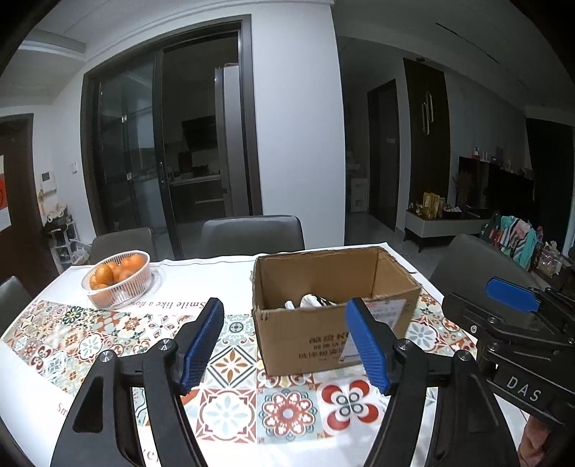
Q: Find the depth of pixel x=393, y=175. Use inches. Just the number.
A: 104.3
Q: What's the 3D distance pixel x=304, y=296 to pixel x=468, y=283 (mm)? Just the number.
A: 448
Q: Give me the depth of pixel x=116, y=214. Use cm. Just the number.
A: 154.4
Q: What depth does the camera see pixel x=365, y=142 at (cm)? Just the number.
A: 325.5
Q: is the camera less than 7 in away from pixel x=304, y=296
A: No
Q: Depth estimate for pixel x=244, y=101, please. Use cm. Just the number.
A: 121.8
